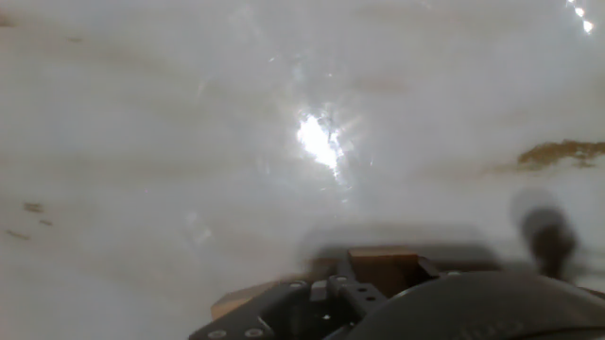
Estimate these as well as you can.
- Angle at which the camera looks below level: 85 degrees
